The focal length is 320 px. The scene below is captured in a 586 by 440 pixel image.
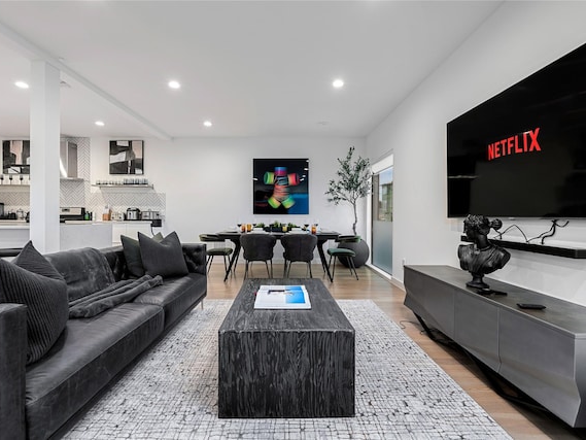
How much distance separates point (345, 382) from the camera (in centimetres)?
170

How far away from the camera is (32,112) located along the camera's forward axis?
11.3 feet

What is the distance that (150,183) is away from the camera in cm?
705

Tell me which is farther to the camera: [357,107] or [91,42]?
[357,107]

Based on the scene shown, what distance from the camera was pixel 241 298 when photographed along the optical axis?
2294mm

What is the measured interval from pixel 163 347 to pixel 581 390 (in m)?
2.55

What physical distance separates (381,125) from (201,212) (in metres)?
4.17

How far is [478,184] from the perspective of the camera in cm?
288

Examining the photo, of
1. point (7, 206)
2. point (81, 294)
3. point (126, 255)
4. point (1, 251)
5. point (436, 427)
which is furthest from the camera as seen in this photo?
point (7, 206)

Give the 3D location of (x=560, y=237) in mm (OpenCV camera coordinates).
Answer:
(1692, 111, 2112)

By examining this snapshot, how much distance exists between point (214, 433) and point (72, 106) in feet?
17.9

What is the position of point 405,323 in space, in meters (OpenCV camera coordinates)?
(1.12, 1.03, 3.29)

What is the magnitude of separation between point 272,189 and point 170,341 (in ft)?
15.7

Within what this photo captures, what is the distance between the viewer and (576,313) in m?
1.75

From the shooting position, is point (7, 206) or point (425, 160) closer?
point (425, 160)

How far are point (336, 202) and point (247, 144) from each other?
7.69ft

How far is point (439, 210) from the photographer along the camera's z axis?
376 centimetres

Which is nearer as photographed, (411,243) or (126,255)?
(126,255)

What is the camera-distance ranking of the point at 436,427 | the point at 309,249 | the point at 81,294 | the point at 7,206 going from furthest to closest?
the point at 7,206 → the point at 309,249 → the point at 81,294 → the point at 436,427

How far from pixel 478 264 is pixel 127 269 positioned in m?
3.04

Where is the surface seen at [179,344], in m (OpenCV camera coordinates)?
(-0.93, 1.02, 2.62)

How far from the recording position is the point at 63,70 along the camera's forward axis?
12.1 ft

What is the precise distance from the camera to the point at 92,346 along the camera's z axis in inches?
61.3
